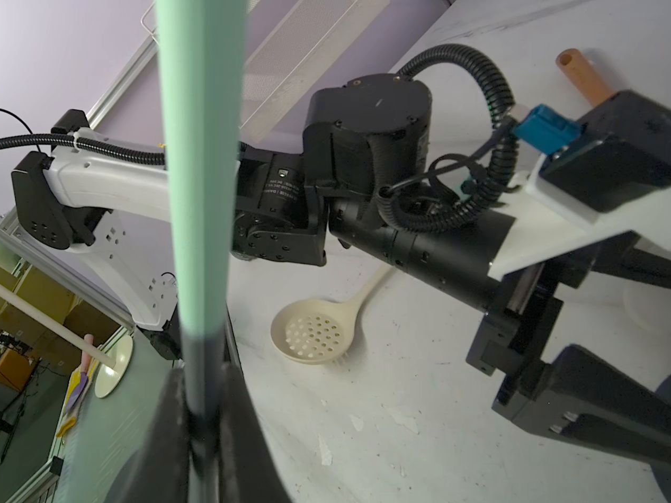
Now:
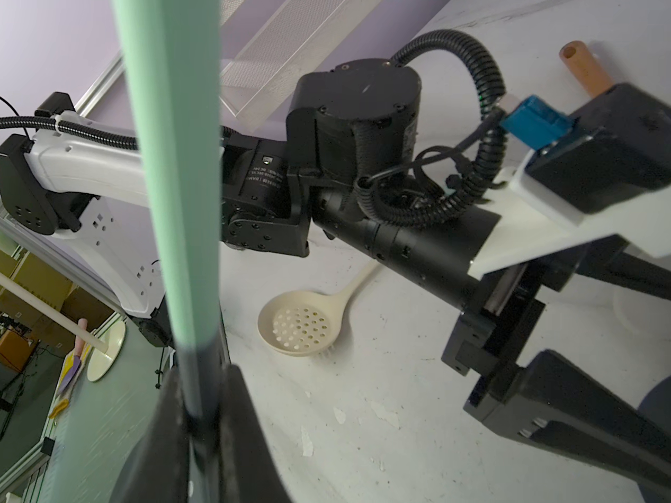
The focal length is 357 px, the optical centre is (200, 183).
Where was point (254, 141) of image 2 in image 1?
[269, 155]
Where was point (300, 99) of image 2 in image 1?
[315, 114]
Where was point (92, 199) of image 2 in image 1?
[105, 213]
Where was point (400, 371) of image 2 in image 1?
[416, 376]
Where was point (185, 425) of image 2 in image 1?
on the gripper
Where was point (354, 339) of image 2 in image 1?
[367, 346]
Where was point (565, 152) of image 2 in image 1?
[577, 156]
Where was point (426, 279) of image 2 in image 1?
[445, 281]
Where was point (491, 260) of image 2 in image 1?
[510, 261]
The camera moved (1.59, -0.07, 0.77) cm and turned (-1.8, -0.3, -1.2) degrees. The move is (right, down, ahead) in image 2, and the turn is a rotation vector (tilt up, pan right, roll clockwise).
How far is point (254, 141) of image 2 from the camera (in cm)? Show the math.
Same point in image 1: (269, 155)
Lens distortion: small
Corrected for the turn = (269, 155) rotated by (1.8, 0.3, 1.2) degrees = (272, 145)
Parallax in x = 272 − 254 = 18 px
Pixels from centre = 272 − 200 = 72 px
Depth = (focal length × move right − pixels from centre × move ahead) ÷ parallax = (357 × 1.59 − 72 × 0.77) ÷ 18 = (567.63 − 55.44) ÷ 18 = 512.19 ÷ 18 = 28.5 cm
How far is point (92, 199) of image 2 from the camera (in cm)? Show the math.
Same point in image 1: (105, 213)
Lens distortion: small
Corrected for the turn = (105, 213) rotated by (1.8, 0.3, 1.2) degrees = (107, 200)
Parallax in x = 107 − 92 = 15 px
Pixels from centre = 107 − 200 = -93 px
Depth = (focal length × move right − pixels from centre × move ahead) ÷ parallax = (357 × 1.59 − (-93) × 0.77) ÷ 15 = (567.63 − (-71.61)) ÷ 15 = 639.24 ÷ 15 = 42.6 cm
